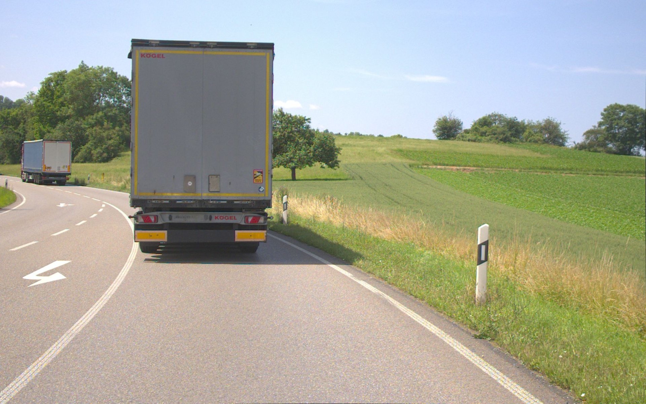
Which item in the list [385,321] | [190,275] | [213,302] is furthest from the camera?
[190,275]

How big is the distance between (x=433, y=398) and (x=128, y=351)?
3.38 m

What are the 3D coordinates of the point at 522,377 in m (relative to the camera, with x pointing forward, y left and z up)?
(9.09, -1.59, -1.40)

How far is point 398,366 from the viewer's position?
31.5ft

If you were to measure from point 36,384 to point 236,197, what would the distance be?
11.7m

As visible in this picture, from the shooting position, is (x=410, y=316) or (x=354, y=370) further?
(x=410, y=316)

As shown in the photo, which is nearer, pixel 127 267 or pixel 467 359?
pixel 467 359

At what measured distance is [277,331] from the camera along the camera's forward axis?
11.7 m

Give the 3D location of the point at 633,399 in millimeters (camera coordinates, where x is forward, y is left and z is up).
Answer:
(7353, -1994, -1276)

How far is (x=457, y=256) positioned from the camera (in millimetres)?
21761

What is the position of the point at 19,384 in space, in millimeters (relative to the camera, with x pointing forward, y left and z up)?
(8598, 2252, -1383)

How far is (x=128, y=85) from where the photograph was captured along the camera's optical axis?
1987 cm

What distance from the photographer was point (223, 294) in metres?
15.3

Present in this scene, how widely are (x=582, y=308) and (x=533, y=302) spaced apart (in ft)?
5.99

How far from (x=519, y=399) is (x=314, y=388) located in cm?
150

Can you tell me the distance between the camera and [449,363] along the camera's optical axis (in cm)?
986

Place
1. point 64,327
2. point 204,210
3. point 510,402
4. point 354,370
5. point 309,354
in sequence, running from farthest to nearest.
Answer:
point 204,210 → point 64,327 → point 309,354 → point 354,370 → point 510,402

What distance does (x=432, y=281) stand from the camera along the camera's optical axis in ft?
54.0

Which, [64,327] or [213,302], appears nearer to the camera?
[64,327]

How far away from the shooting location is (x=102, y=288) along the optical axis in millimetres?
15984

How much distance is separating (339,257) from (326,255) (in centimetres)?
43

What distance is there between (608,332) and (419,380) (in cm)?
338

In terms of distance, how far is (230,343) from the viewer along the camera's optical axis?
10780 mm
